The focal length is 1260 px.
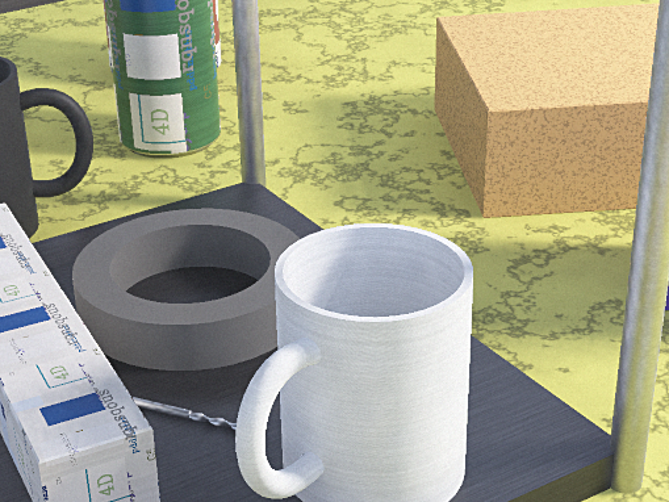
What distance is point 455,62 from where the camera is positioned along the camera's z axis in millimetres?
765

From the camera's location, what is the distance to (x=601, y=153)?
0.701 meters

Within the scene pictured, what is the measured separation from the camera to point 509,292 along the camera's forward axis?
2.109 ft

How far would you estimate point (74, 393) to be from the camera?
1.562 feet

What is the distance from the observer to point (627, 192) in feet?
2.344

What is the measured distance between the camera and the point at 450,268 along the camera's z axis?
0.471 meters

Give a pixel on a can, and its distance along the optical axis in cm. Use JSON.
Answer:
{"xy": [164, 66], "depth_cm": 75.9}

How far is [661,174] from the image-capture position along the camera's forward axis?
1.442 ft

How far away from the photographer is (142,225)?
2.047ft

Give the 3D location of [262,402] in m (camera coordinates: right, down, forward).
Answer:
(-0.024, 0.051, 0.419)

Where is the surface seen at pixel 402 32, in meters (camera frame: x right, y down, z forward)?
(0.053, -0.171, 0.991)
